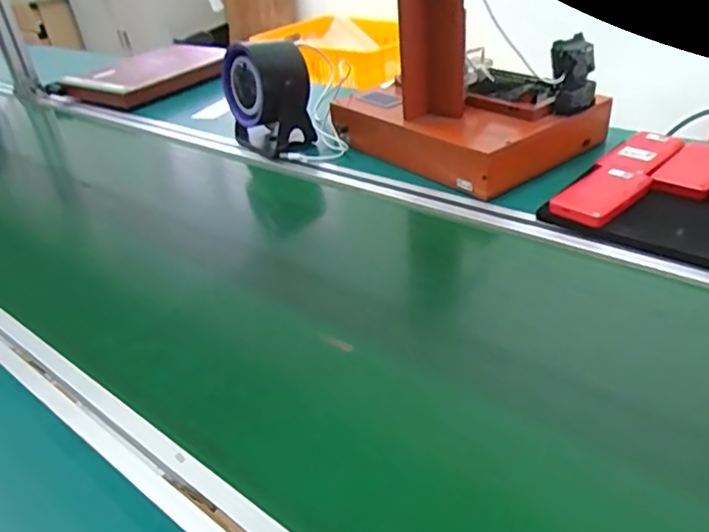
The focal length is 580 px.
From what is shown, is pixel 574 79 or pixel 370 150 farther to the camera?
pixel 370 150

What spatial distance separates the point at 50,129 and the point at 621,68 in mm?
1653

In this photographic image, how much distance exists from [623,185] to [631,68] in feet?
4.554

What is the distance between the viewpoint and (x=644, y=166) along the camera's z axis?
0.704m

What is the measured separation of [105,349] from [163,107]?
0.905m

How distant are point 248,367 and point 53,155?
4.108 ft

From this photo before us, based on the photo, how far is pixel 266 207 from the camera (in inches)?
39.45

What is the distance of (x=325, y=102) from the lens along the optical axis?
94.1 cm

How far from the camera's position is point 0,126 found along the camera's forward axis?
180.3 centimetres

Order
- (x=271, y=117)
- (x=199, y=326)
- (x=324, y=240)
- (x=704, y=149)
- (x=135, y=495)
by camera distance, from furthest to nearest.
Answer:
(x=324, y=240) → (x=271, y=117) → (x=704, y=149) → (x=199, y=326) → (x=135, y=495)

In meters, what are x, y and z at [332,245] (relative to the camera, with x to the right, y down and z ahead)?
(-0.038, -0.035, 0.993)

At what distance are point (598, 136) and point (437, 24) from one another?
11.02 inches

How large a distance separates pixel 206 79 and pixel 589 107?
950 millimetres

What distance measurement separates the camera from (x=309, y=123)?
919 mm

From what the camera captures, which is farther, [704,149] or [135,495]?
[704,149]

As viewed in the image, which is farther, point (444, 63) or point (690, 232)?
point (444, 63)

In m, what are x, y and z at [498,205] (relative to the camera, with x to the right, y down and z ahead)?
(0.180, -0.075, 0.725)

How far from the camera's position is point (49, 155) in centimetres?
156.0

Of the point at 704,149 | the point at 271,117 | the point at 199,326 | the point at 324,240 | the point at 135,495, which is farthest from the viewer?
the point at 324,240

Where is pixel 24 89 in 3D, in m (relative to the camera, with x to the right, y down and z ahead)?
(-0.759, -0.406, 1.335)

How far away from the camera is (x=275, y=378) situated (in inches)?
25.69

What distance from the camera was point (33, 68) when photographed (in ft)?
4.593

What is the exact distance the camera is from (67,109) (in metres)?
1.348
